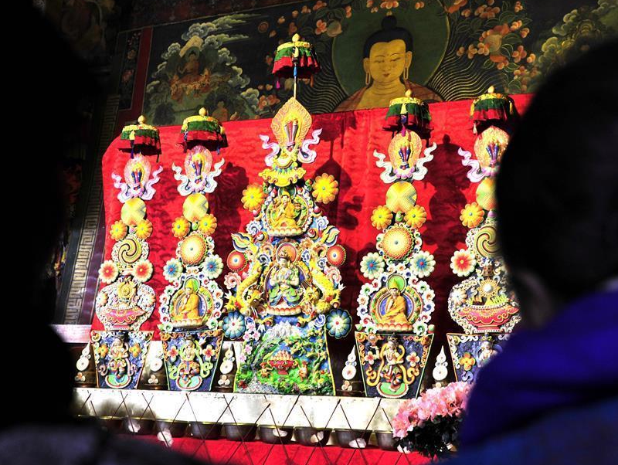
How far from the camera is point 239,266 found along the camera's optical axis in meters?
5.17

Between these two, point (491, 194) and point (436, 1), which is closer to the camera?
point (491, 194)

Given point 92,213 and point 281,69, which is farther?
point 92,213

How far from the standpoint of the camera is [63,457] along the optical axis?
2.01 feet

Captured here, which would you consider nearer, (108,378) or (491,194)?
(491,194)

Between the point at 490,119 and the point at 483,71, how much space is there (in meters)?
1.57

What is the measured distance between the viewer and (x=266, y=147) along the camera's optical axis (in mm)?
5315

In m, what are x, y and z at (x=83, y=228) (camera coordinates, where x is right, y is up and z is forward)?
(-2.39, 0.04, 7.34)

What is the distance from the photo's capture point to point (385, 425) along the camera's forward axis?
4.28 m

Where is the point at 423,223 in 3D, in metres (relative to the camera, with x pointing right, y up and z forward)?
(0.78, 0.06, 4.71)

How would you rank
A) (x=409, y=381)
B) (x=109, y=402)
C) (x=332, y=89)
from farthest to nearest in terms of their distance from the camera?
1. (x=332, y=89)
2. (x=109, y=402)
3. (x=409, y=381)

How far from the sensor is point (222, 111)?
6.90 m

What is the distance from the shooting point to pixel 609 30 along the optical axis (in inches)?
214

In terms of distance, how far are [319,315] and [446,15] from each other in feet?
10.1

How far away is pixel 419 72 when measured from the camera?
612 centimetres

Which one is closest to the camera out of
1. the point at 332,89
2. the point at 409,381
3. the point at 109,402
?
the point at 409,381

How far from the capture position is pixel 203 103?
278 inches

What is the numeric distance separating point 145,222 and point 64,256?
2.06 meters

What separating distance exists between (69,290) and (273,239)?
10.1 feet

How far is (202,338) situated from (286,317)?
0.71 m

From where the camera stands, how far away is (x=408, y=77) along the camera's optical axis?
6.13 m

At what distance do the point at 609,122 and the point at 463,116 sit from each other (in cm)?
446

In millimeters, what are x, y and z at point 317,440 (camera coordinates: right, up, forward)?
(58, -1356, 4497)
